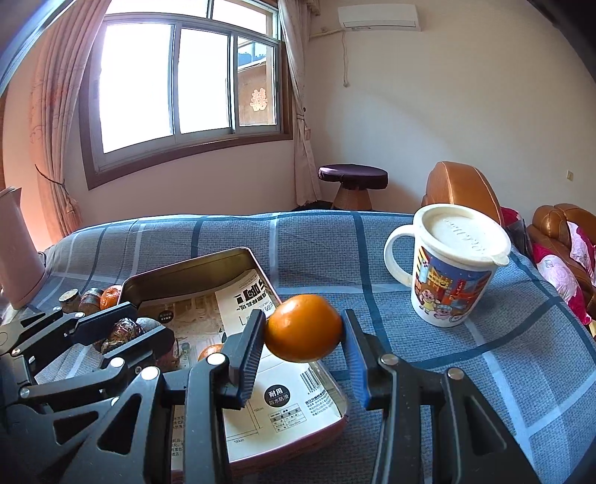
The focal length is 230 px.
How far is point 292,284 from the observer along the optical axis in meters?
0.26

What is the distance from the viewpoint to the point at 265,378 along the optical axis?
0.517 ft

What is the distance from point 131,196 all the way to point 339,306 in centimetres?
126.1

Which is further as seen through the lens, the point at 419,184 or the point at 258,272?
the point at 419,184

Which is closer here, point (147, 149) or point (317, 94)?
point (147, 149)

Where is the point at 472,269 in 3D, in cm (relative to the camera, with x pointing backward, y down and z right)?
(-14.0, 1.0, 13.2)

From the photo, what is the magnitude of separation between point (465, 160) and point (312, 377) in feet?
7.72

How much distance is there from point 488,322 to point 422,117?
7.269 ft

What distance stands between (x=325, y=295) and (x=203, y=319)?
13.1 cm

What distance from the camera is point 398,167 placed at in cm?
199.9

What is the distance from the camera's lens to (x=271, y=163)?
191.5 centimetres

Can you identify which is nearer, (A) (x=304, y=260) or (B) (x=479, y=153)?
(A) (x=304, y=260)

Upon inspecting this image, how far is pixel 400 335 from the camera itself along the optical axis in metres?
0.19

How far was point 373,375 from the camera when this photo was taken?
0.236 feet

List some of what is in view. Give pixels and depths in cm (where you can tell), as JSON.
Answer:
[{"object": "blue checked cloth", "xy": [335, 241], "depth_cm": 26.6}, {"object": "bright window", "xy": [178, 82]}, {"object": "cartoon mug", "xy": [447, 268], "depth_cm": 15.4}, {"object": "round stool", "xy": [351, 180], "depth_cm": 173.7}, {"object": "printed paper", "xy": [283, 405], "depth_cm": 13.8}, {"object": "orange", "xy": [303, 328], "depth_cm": 10.0}]

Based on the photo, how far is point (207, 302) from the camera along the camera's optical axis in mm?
233

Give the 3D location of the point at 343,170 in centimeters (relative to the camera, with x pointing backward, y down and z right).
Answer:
(-178.5, -71.2, 35.5)

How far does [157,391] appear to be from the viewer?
0.186ft
